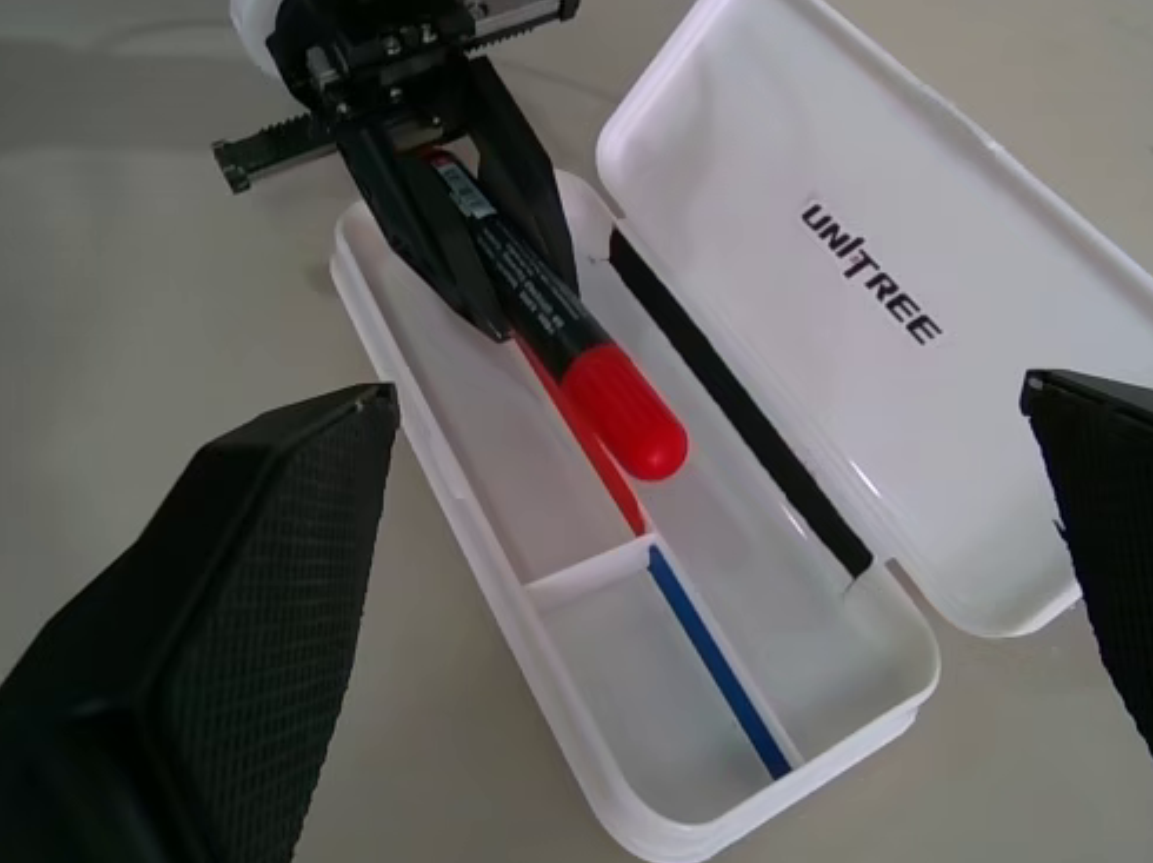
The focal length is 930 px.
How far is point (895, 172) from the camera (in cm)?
24.4
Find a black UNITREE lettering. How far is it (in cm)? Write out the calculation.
Pixel: (848, 248)
Edges: (810, 206), (926, 342)
Apparent size = sqrt((926 - 810)**2 + (342 - 206)**2) = 179 px
True size ~ 5.0 cm
Distance = focal length * true size / apparent size = 930 * 5.0 / 179 = 26.0 cm
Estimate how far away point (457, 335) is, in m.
0.271
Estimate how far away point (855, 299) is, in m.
0.248
